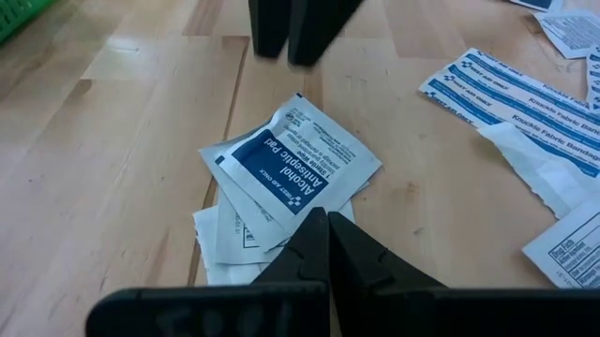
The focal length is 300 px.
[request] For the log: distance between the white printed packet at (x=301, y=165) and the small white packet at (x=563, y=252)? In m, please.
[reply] 0.099
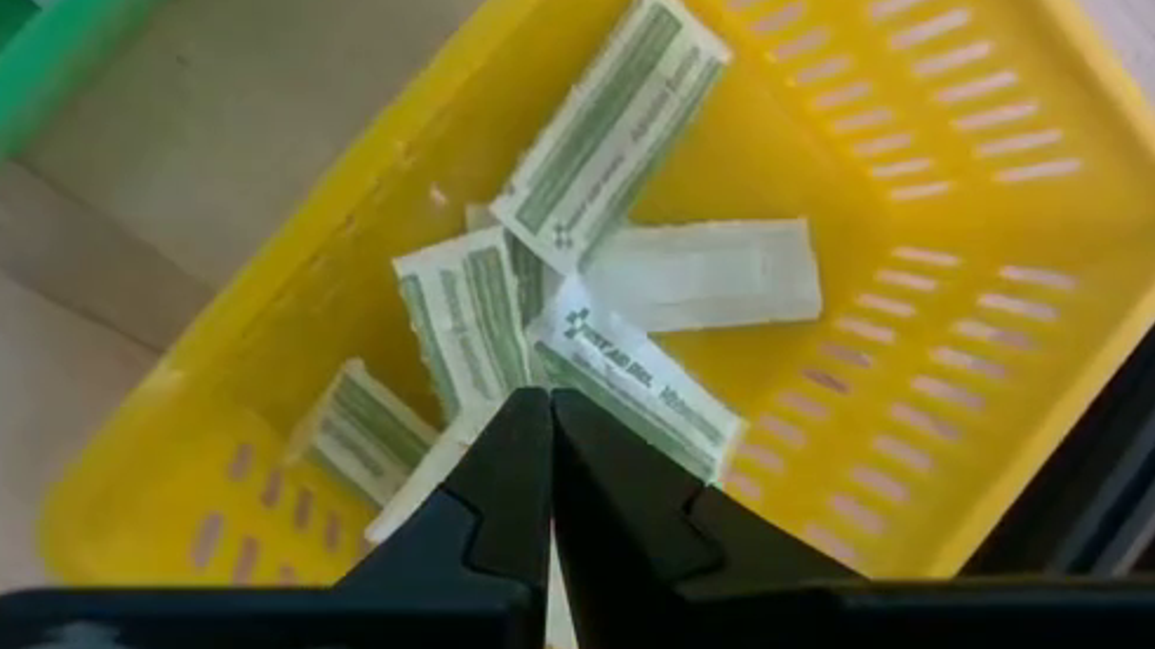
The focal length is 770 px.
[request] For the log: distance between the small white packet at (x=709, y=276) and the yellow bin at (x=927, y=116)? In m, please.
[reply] 0.051
